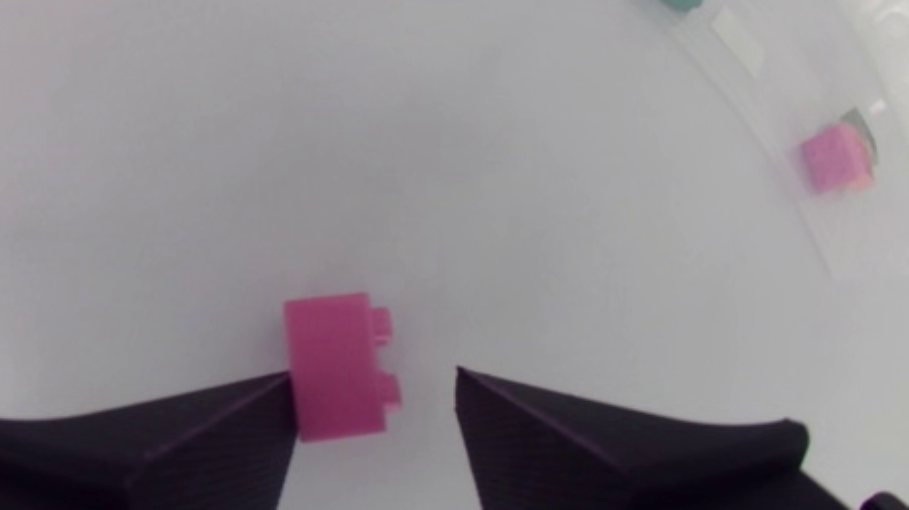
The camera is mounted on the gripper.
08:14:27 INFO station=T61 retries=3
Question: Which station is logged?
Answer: T61

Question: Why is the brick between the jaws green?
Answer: It isn't green; the brick near the jaws is pink.

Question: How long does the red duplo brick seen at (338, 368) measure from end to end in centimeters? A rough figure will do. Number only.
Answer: 4

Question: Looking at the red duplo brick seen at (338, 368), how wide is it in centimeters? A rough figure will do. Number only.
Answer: 2

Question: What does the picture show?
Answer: A close view of a gripper's dark jaws near a pink toy brick on a pale surface, with a clear plastic item at the upper right.

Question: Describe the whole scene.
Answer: Two dark gripper jaws reach in from the bottom edge over a plain pale surface, with a studded toy brick by the left one. At the upper right, a clear plastic container or tray holds a small pink block and something greyish beside it. A bit of teal shows at the top edge.

